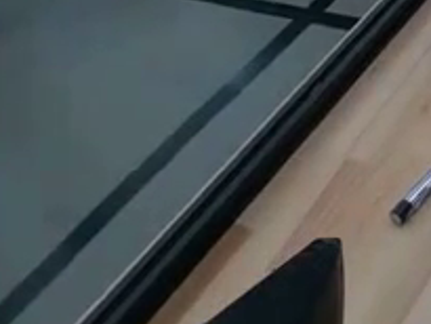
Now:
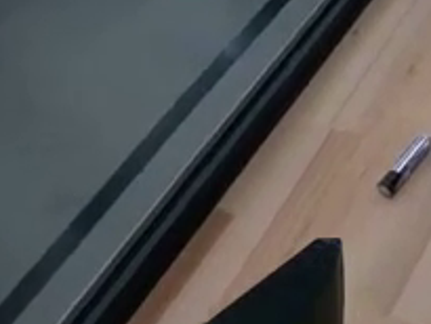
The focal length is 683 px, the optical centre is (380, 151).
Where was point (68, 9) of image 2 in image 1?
[81, 26]
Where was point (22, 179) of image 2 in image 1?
[22, 190]
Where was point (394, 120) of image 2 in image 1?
[407, 154]
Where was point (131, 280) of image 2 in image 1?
[151, 287]
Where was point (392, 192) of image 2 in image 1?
[402, 221]
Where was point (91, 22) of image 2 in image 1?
[103, 40]
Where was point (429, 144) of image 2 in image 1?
out of view
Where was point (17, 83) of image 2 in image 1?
[26, 94]
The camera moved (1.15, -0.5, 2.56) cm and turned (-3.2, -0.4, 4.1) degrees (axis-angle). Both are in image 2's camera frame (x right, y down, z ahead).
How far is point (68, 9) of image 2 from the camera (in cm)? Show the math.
Same point in image 1: (81, 26)
Lens distortion: small
Corrected for the turn = (81, 26) rotated by (3.2, 0.4, -4.1) degrees = (74, 8)
Disparity in x = 74 - 68 = 6 px, too small to triangulate
Depth ≈ 231.4 cm
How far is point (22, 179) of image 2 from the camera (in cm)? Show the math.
Same point in image 1: (22, 190)
Lens distortion: small
Corrected for the turn = (22, 190) rotated by (3.2, 0.4, -4.1) degrees = (31, 177)
Disparity in x = 31 - 22 = 9 px, too small to triangulate
Depth ≈ 176.0 cm
